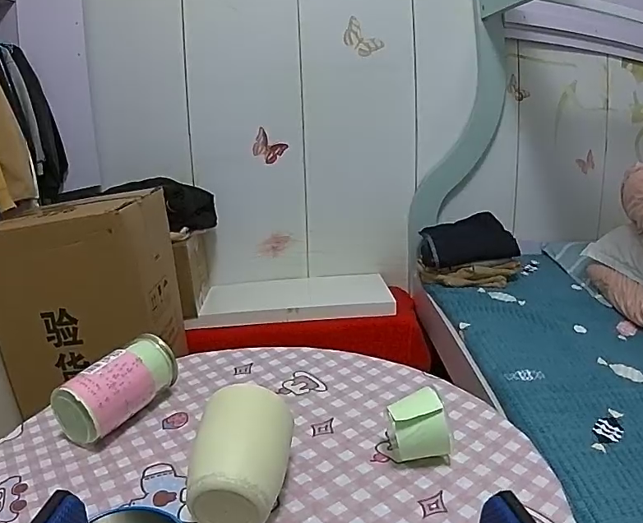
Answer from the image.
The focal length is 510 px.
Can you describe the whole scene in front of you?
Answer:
I'm looking across a table covered with a pink-and-white checked cloth, with a cream container, a pale green cup on its side and a green container with a pink label on it. Behind it are a large cardboard box with dark printed characters, hanging clothes, a red-covered surface with a flat white object on top, and a pale wall with butterfly decorations. On the right is a bed with a teal fish-patterned cover, folded clothes and pillows.
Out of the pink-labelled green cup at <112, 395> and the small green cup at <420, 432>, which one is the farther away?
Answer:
The pink-labelled green cup.
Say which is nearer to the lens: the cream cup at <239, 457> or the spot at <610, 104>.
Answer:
The cream cup at <239, 457>.
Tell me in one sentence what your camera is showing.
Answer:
A round table with a checked, patterned cloth holds a few pale cylindrical containers, in a bedroom with a bed on the right and cardboard boxes on the left.
